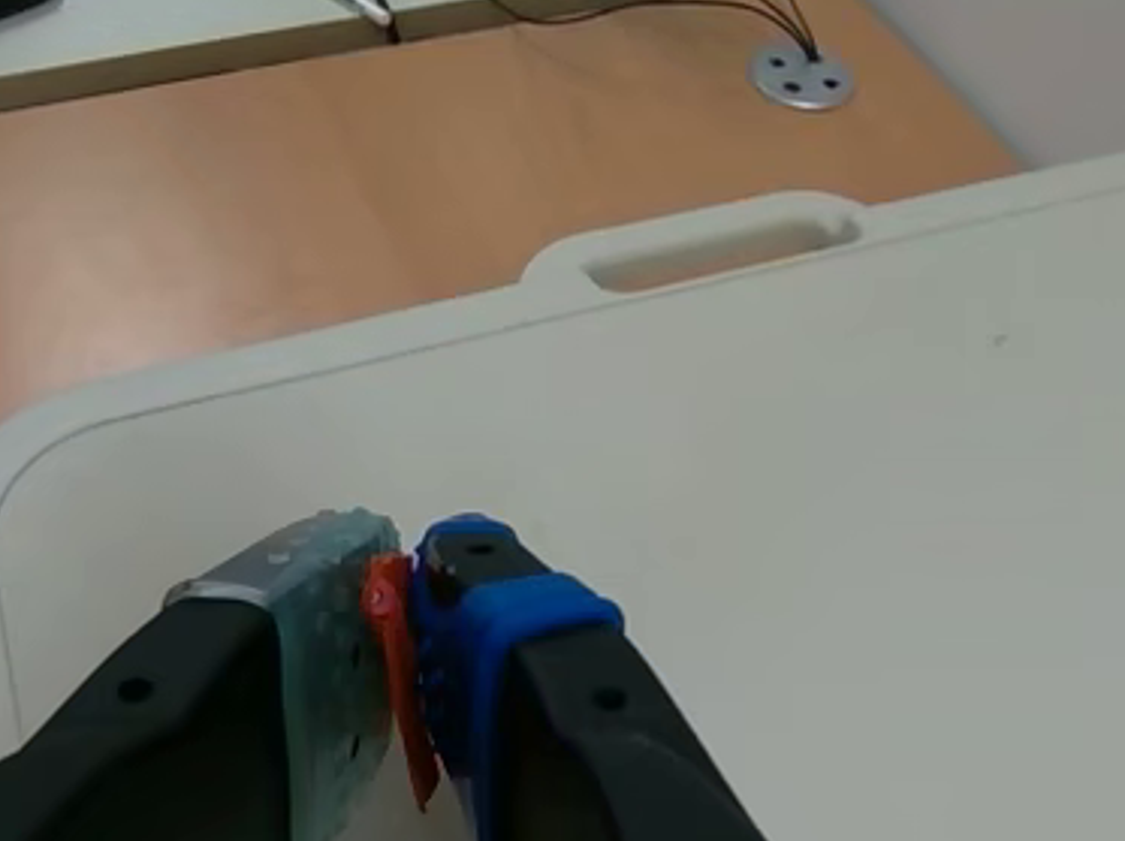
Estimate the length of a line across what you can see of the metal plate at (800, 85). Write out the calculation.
Actual size ≈ 7.1 cm
Edges: (754, 62), (851, 95)
Apparent size = √((851 − 754)² + (95 − 62)²) = 102 px
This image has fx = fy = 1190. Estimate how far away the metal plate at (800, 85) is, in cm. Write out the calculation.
Depth = focal length × actual size ÷ apparent size = 1190 × 7.1 ÷ 102 = 82.8 cm
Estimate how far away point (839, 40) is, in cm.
84.6
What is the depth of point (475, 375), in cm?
36.3
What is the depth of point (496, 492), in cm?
34.0
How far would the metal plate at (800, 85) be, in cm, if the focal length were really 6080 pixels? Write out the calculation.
Depth = focal length × actual size ÷ apparent size = 6080 × 7.1 ÷ 102 = 423.2 cm
